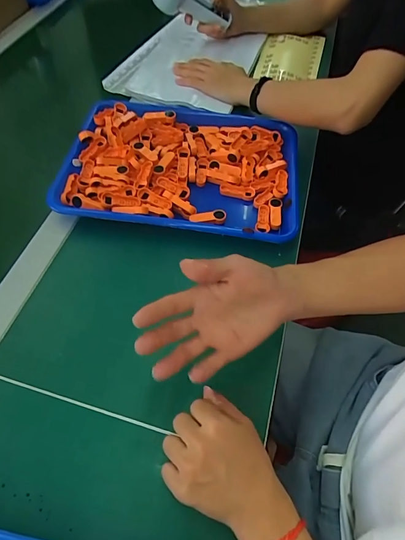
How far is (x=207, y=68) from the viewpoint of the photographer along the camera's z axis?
61.1cm

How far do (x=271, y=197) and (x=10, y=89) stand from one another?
2.337 ft

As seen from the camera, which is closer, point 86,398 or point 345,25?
point 86,398

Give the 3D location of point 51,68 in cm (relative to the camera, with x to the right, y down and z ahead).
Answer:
(-36.8, -49.2, 85.7)

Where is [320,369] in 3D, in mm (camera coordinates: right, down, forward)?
(157, 133, 469)

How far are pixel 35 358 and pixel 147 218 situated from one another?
0.673 ft

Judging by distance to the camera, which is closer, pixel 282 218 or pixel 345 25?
pixel 282 218

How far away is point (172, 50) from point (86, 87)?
80.3 cm

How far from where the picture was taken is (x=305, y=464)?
396 mm

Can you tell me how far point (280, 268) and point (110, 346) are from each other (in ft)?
0.67

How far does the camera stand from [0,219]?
1.17 m

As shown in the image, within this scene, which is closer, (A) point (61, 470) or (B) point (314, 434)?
(A) point (61, 470)

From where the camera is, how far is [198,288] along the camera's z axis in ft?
1.03

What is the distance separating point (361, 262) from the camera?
342 millimetres

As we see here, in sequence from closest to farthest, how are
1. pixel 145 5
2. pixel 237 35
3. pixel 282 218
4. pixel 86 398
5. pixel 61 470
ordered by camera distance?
1. pixel 61 470
2. pixel 86 398
3. pixel 282 218
4. pixel 237 35
5. pixel 145 5

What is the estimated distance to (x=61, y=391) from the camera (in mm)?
355

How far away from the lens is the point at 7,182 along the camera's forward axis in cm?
105.1

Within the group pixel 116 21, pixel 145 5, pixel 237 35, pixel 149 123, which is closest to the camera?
pixel 149 123

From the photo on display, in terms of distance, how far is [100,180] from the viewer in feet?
1.55

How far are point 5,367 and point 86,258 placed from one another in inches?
5.83

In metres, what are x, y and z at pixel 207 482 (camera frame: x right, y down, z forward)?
(0.004, 0.170, 0.280)

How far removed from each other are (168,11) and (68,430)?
2.278ft

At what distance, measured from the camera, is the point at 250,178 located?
1.671 ft
